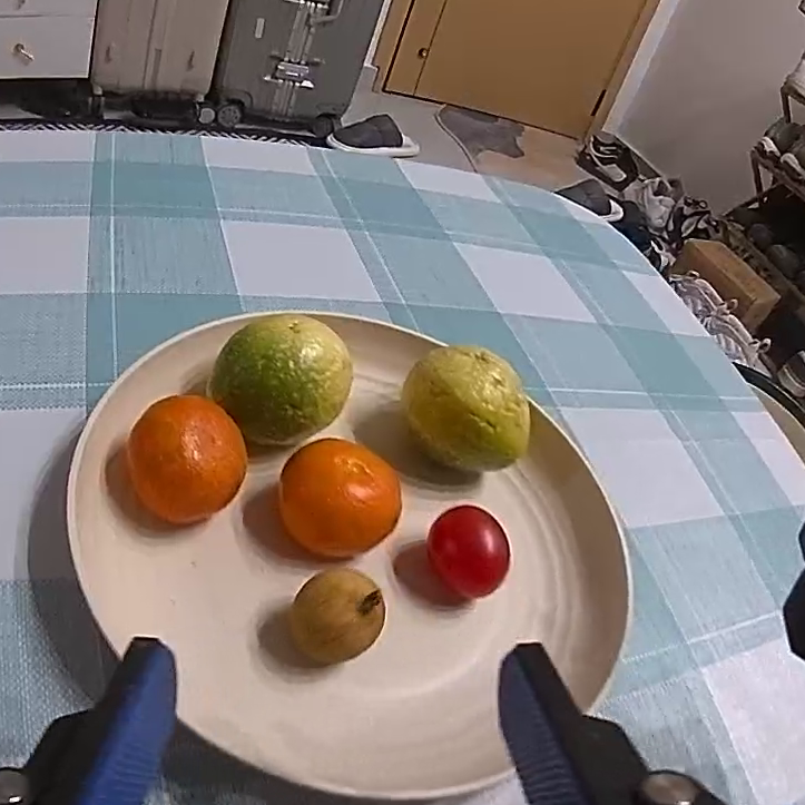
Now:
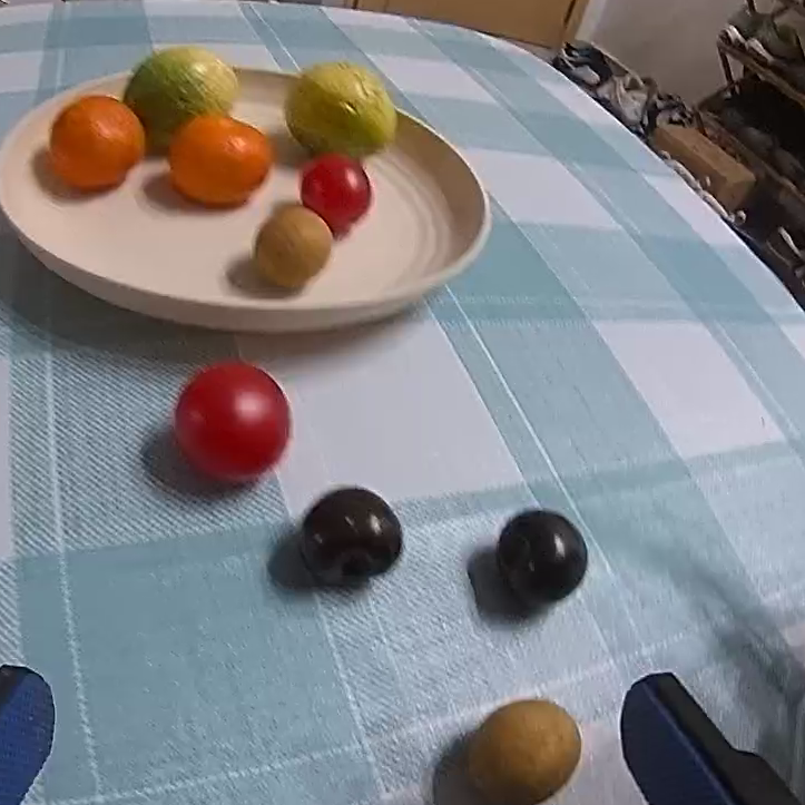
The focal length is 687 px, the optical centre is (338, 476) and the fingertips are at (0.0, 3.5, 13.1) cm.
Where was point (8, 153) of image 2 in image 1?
[85, 438]
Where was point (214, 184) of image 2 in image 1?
[330, 537]
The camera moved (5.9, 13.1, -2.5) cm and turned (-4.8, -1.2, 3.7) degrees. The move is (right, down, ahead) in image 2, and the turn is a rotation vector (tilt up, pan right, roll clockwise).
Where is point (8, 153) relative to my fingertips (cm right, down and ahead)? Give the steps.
Match in image 1: (85, 438)
Lens distortion: too large to triangulate
Depth by eye: about 25.5 cm
Right of the camera: about -14.7 cm
Down from the camera: about -14.4 cm
Offset = (right, down, depth) - fingertips = (-14.7, -14.4, 25.5) - (0.0, 3.5, 13.1) = (-14.7, -17.9, 12.4) cm
Would the fingertips close on that exact spot? no
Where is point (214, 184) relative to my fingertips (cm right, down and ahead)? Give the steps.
Match in image 1: (330, 537)
Lens distortion: too large to triangulate
Depth by eye: about 27.8 cm
Right of the camera: about -5.4 cm
Down from the camera: about -12.8 cm
Offset = (right, down, depth) - fingertips = (-5.4, -12.8, 27.8) - (0.0, 3.5, 13.1) = (-5.4, -16.3, 14.7) cm
Would the fingertips close on that exact spot? no
